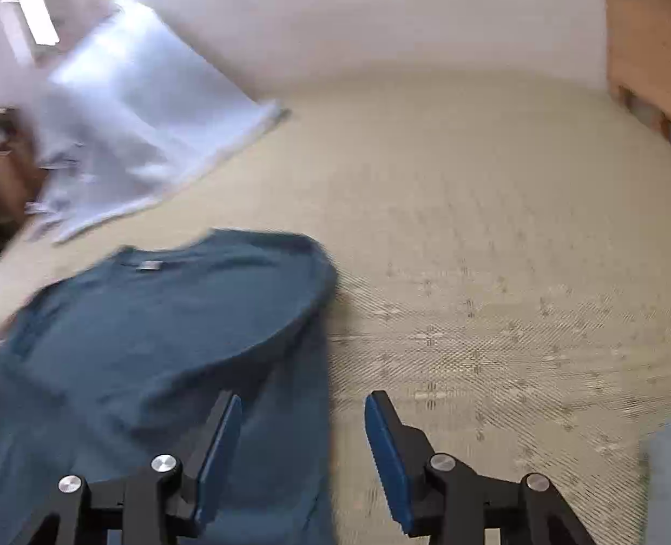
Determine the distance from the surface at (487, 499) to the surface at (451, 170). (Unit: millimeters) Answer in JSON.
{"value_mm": 386}
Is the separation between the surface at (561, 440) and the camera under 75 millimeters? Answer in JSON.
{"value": false}
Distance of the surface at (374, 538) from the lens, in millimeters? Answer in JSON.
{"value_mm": 138}
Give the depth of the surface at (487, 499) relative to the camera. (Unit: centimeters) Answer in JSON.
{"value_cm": 6.3}
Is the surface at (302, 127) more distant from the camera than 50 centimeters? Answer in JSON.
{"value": true}
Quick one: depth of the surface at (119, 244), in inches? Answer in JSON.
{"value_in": 16.9}
